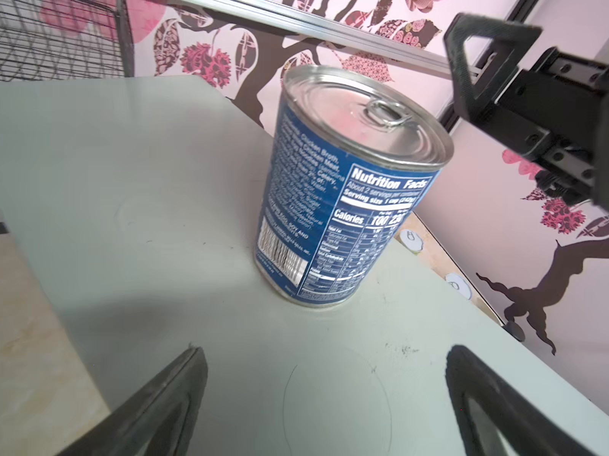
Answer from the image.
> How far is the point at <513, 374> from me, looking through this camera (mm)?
174
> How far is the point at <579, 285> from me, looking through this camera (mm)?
571
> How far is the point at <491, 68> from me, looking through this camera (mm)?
175
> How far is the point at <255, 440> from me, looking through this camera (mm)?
122
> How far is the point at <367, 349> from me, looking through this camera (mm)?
161
